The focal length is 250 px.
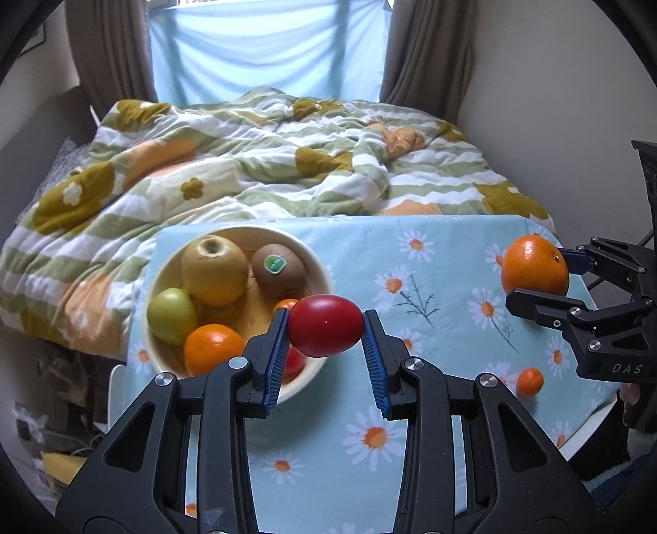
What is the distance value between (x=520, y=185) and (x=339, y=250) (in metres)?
0.99

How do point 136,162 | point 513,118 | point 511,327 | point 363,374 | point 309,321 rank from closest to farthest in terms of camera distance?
point 309,321 < point 363,374 < point 511,327 < point 136,162 < point 513,118

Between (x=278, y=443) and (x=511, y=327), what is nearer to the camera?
(x=278, y=443)

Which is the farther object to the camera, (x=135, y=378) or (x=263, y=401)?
(x=135, y=378)

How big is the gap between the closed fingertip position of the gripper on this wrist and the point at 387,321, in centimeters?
15.0

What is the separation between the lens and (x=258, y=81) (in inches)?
44.85

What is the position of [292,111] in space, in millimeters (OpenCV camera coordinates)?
(-141, -579, 934)

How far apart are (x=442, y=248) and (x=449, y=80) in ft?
4.27

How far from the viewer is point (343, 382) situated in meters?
0.22

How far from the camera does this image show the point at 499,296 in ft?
0.93

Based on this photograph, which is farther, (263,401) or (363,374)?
(363,374)

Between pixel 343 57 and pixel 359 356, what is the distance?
4.831ft

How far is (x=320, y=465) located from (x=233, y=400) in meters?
0.18

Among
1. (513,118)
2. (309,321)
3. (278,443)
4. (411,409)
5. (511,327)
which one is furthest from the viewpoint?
(513,118)

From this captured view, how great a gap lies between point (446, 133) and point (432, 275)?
3.129ft

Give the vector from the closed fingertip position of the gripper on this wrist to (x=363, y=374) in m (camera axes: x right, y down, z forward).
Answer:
(0.036, 0.085, 0.093)

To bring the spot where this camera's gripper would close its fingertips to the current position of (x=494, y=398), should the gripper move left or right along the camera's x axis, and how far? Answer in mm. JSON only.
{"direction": "right", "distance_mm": 52}

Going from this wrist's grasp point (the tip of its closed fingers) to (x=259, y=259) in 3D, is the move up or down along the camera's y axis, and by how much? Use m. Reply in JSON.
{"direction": "up", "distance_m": 0.027}

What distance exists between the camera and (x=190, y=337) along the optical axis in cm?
18.2

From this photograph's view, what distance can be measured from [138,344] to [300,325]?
23.6 centimetres

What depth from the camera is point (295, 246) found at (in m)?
0.27

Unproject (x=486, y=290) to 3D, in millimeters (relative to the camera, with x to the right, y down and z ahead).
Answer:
(215, 53, 290)

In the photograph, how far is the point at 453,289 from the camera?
0.29 meters

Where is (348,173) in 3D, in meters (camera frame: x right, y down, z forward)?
(0.053, -0.194, 0.607)

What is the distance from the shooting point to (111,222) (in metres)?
0.50

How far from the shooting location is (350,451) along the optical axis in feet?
0.58

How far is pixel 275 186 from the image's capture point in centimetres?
66.0
